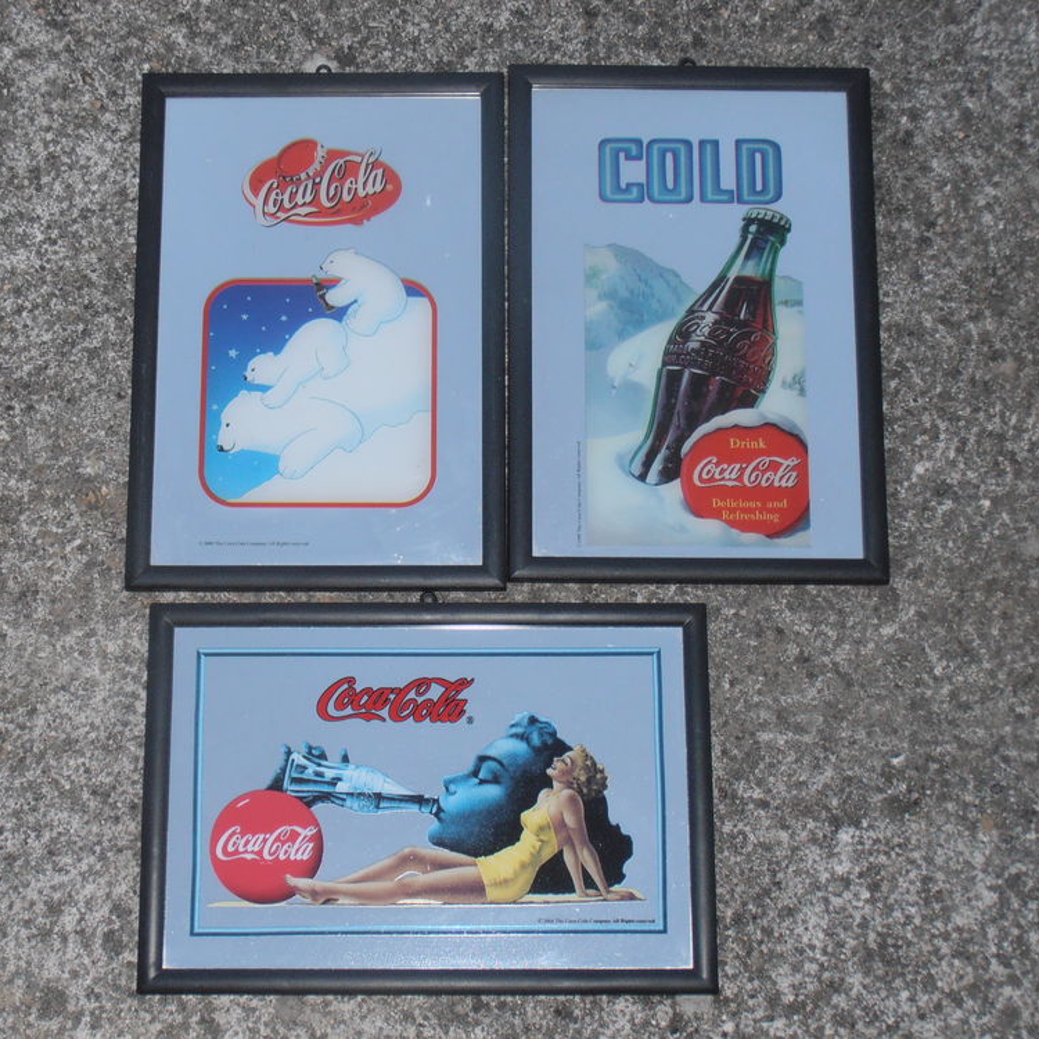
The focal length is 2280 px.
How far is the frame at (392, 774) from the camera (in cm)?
128.5
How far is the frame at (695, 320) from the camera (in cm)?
135.1
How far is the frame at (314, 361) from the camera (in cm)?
135.1
